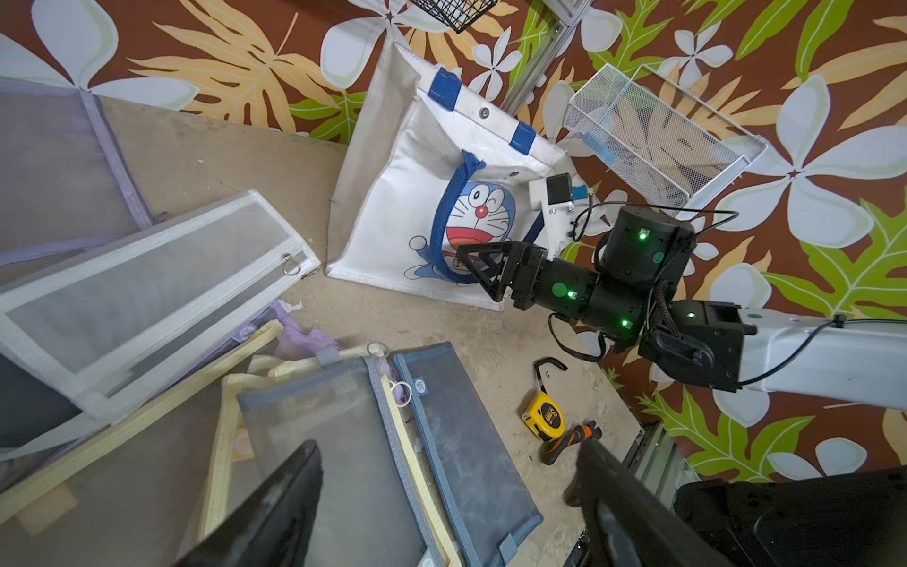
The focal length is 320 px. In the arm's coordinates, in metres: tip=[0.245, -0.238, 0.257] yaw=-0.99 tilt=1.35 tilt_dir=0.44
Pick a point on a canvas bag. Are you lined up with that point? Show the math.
Canvas bag: pixel (439, 170)
Going straight down, the gripper lands: below the picture
Error right in the picture ≈ 0.011 m
Error up in the picture ≈ 0.281 m
Picture right, in the arm's axes = (cos(yaw), sin(yaw)) = (cos(-0.99), sin(-0.99)) = (0.549, -0.836)
Picture up, in the arm's axes = (-sin(yaw), cos(yaw)) = (0.836, 0.549)
Move = error right * picture right + error up * picture up = 0.011 * (0.549, -0.836) + 0.281 * (0.836, 0.549) = (0.241, 0.145) m
Goal = tip + move = (0.245, -0.238) + (0.241, 0.145) = (0.486, -0.093) m
Distance to move = sqrt(0.241^2 + 0.145^2) = 0.281 m
Lined up (within 0.02 m)? 0.281 >= 0.02, so no
